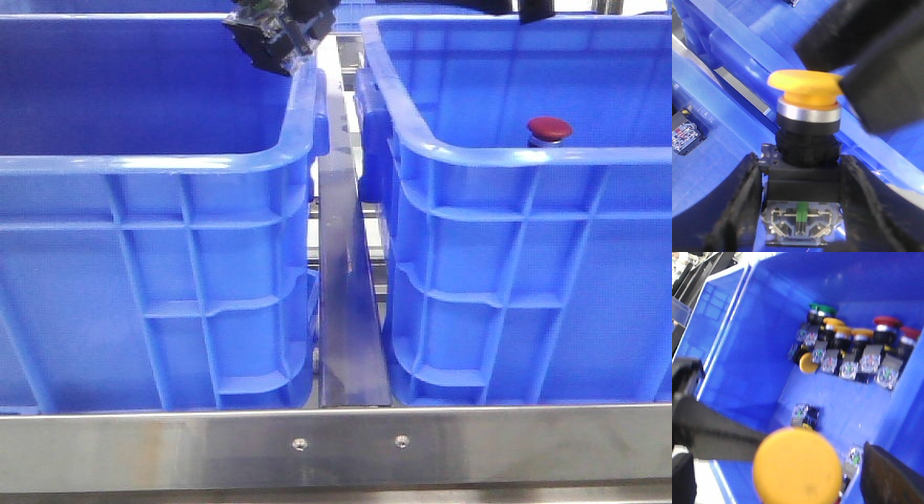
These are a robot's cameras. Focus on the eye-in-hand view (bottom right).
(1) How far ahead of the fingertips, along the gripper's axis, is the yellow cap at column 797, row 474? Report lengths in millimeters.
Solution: 8 millimeters
